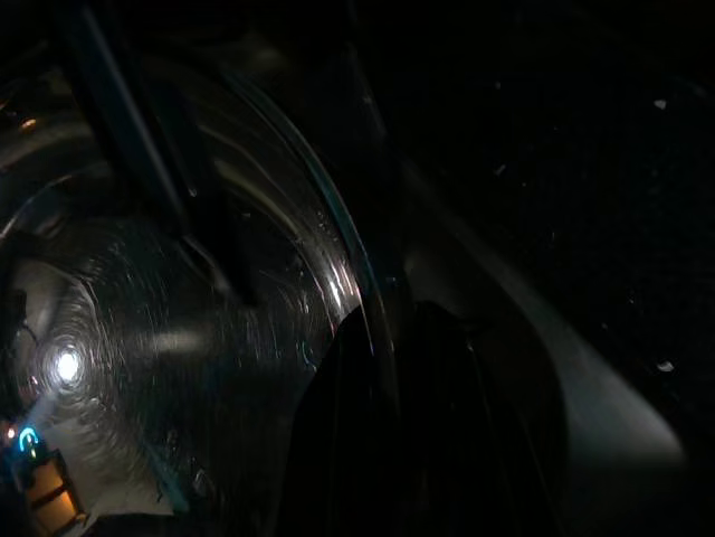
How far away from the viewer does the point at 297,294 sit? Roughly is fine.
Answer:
Depth: 5 inches.
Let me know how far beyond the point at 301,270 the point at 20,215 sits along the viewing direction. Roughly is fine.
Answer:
The point at 20,215 sits 1 inch further back.
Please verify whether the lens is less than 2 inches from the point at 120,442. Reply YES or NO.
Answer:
NO
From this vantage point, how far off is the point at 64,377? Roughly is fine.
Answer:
The depth is 6 inches.
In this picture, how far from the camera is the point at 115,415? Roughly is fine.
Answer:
6 inches.
